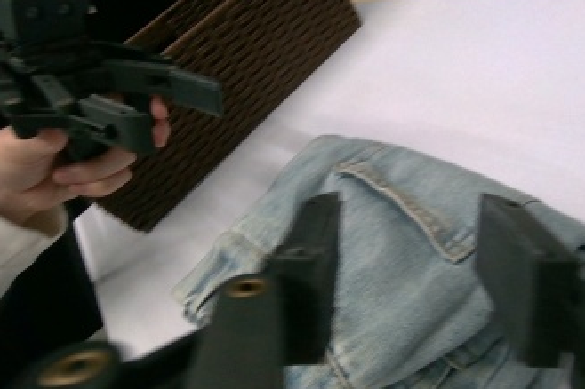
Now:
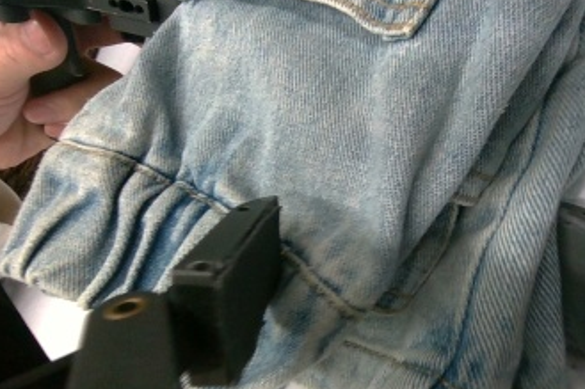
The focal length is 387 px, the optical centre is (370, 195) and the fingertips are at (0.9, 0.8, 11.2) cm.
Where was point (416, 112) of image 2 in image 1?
[441, 299]
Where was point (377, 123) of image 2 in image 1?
[417, 294]
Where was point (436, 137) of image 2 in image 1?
[448, 317]
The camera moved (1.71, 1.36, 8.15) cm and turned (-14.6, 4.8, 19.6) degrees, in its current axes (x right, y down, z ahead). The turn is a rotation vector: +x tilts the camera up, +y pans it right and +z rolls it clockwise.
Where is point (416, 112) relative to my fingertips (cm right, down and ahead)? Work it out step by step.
Same point in image 1: (441, 299)
Lens distortion: small
Corrected for the turn = (441, 299) rotated by (14.6, -4.8, -19.6) degrees = (420, 176)
Shift in y = 176 - 112 = 64 px
Pixels from centre = 176 - 195 = -19 px
Depth = (focal length × move down - pixels from centre × move ahead) / shift = (387 × 1.36 - (-19) × 8.15) / 64 = (526.32 - (-154.85)) / 64 = 681.17 / 64 = 10.6 cm
Right of the camera = (x - centre x) × depth / focal length = (416 - 370) × 10.6 / 387 = 1.3 cm
Down from the camera = (y - centre y) × depth / focal length = (112 - 195) × 10.6 / 387 = -2.3 cm
Offset = (right, down, depth) - fingertips = (1.3, -2.3, 10.6) - (0.9, 0.8, 11.2) = (0.4, -3.1, -0.6) cm
Is that point where the fingertips would close? no
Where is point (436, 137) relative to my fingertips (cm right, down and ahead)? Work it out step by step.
Same point in image 1: (448, 317)
Lens distortion: small
Corrected for the turn = (448, 317) rotated by (14.6, -4.8, -19.6) degrees = (431, 190)
Shift in y = 190 - 137 = 53 px
Pixels from centre = 190 - 195 = -5 px
Depth = (focal length × move down - pixels from centre × move ahead) / shift = (387 × 1.36 - (-5) × 8.15) / 53 = (526.32 - (-40.75)) / 53 = 567.07 / 53 = 10.7 cm
Right of the camera = (x - centre x) × depth / focal length = (436 - 370) × 10.7 / 387 = 1.8 cm
Down from the camera = (y - centre y) × depth / focal length = (137 - 195) × 10.7 / 387 = -1.6 cm
Offset = (right, down, depth) - fingertips = (1.8, -1.6, 10.7) - (0.9, 0.8, 11.2) = (0.9, -2.4, -0.5) cm
Is that point where the fingertips would close? no
